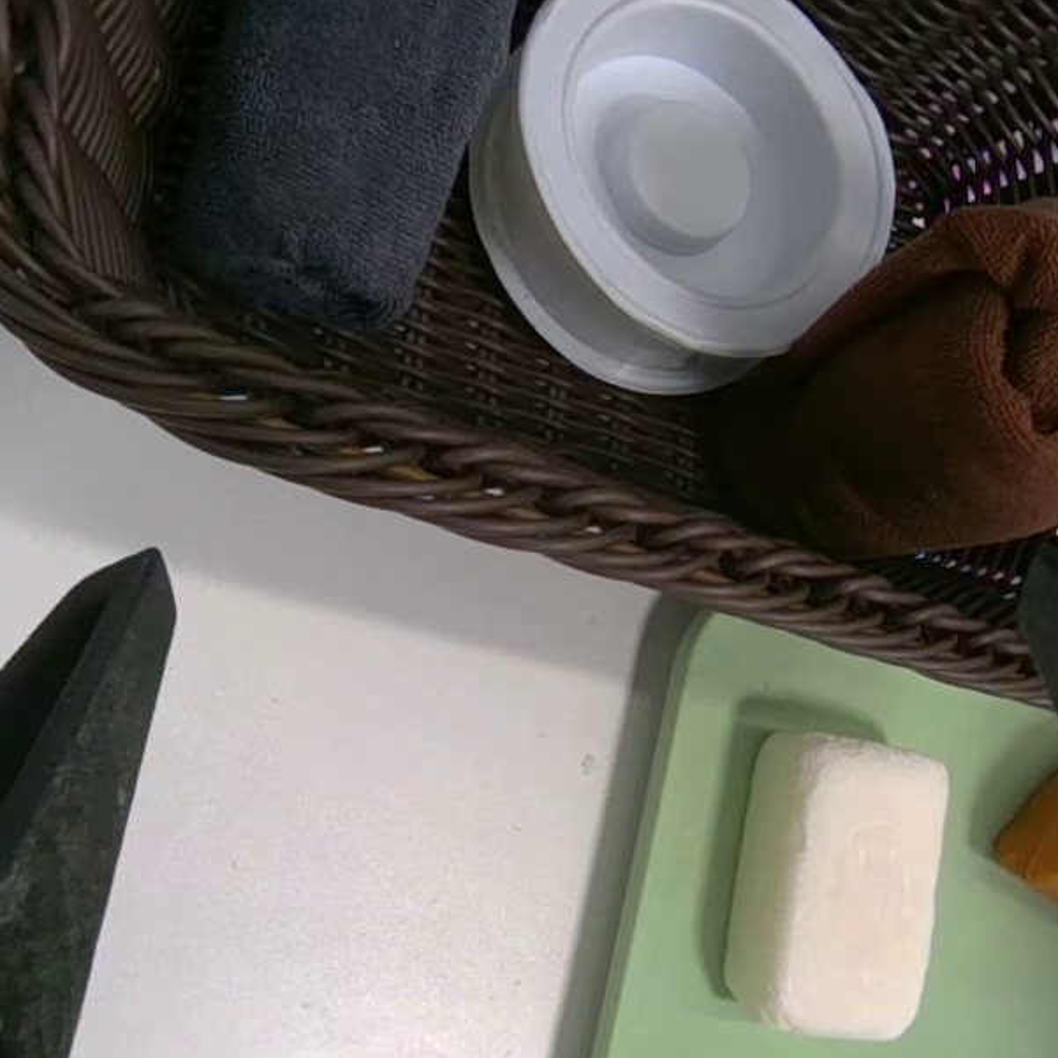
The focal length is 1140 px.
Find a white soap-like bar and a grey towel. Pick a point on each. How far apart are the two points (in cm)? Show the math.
White soap-like bar: at (831, 921), depth ≈ 31.9 cm
Grey towel: at (354, 73), depth ≈ 22.6 cm
Gap across the image ≈ 23.0 cm
Depth gap = 31.9 − 22.6 = 9.3 cm
Distance = √(gap across the image² + depth gap²) = √(23.0² + 9.3²) = 24.8 cm
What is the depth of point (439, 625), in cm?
30.3
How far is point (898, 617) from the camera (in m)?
0.245
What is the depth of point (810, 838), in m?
0.318
